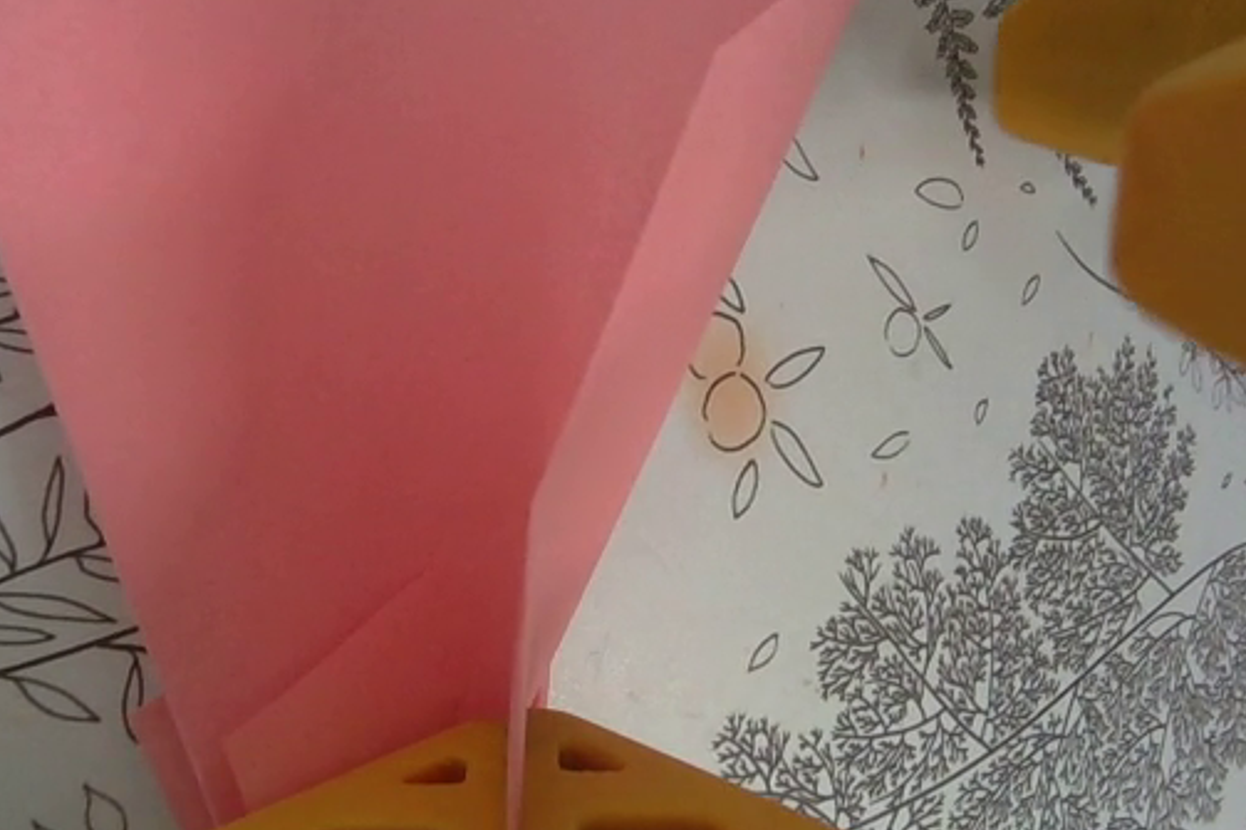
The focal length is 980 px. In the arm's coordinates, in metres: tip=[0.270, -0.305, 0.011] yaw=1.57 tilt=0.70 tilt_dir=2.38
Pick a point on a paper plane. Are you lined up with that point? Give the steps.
Paper plane: at (380, 229)
Where the gripper would land if lowered vertically: (493, 754)
Offset right in the picture ≈ -0.013 m
Offset up in the picture ≈ 0.050 m
Picture right, in the arm's axes = (cos(yaw), sin(yaw)) = (cos(1.57), sin(1.57)) = (0.001, 1.000)
Picture up, in the arm's axes = (-sin(yaw), cos(yaw)) = (-1.000, 0.001)
Move = offset right * picture right + offset up * picture up = -0.013 * (0.001, 1.000) + 0.050 * (-1.000, 0.001) = (-0.050, -0.013) m
Target = tip + move = (0.270, -0.305) + (-0.050, -0.013) = (0.220, -0.318) m
Distance to move = sqrt((-0.050)^2 + (-0.013)^2) = 0.052 m
Lined up (within 0.02 m)? 0.052 >= 0.02, so no
